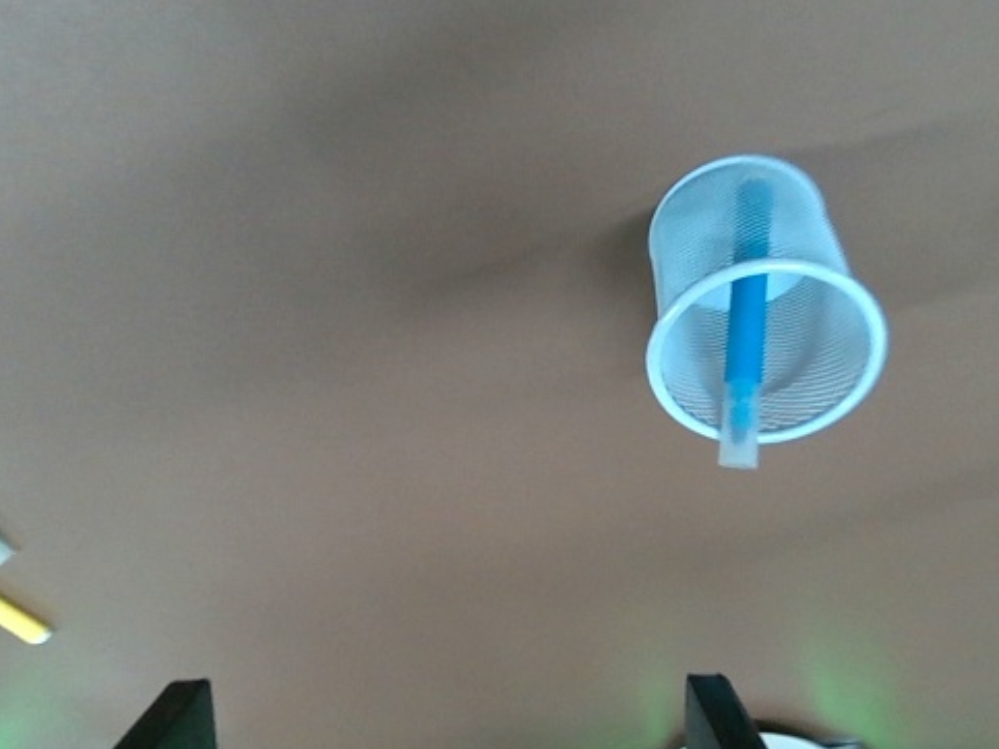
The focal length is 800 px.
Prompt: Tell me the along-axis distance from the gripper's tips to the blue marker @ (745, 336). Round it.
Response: That'd be 19 centimetres.

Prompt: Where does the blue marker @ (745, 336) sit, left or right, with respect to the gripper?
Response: Right, that's it.

